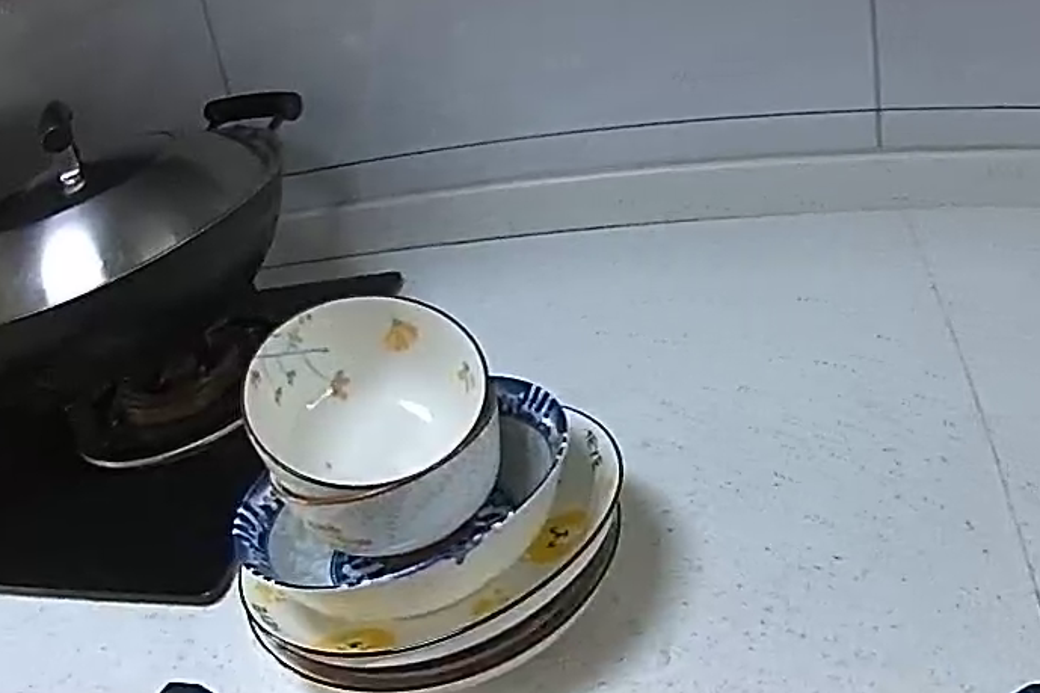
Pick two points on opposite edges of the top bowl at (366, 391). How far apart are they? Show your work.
Physical size ≈ 11.1 cm
Edges: (246, 425), (483, 360)
Size in the image = √((483 − 246)² + (425 − 360)²) = 246 px
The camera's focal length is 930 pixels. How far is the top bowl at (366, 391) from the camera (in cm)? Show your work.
Distance = focal length × physical size / size in the image = 930 × 11.1 / 246 = 42.0 cm
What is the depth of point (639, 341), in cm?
62.9
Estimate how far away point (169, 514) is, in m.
0.534
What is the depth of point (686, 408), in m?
0.554
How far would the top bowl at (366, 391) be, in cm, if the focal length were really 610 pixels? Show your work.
Distance = focal length × physical size / size in the image = 610 × 11.1 / 246 = 27.5 cm
